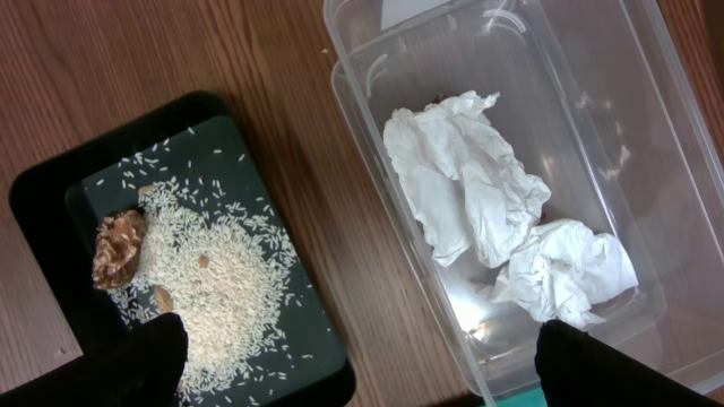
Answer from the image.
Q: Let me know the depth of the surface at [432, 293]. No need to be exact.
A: The distance from the camera to the surface at [432, 293] is 13 inches.
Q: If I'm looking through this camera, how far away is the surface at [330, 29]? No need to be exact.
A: In this image, the depth of the surface at [330, 29] is roughly 9 inches.
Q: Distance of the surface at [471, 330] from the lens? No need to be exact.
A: The distance between the camera and the surface at [471, 330] comes out to 13 inches.
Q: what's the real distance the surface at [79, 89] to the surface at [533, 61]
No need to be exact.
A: The straight-line distance between the surface at [79, 89] and the surface at [533, 61] is 16 inches.
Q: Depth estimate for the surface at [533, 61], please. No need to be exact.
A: The range from the camera to the surface at [533, 61] is 13 inches.
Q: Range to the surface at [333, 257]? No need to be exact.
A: Judging by eye, the surface at [333, 257] is 13 inches from the camera.
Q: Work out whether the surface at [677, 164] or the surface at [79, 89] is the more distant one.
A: Seen from the camera, of the surface at [677, 164] and the surface at [79, 89] the further one is the surface at [79, 89].
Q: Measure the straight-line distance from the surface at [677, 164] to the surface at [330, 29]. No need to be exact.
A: Going straight from the surface at [677, 164] to the surface at [330, 29] covers 10 inches.
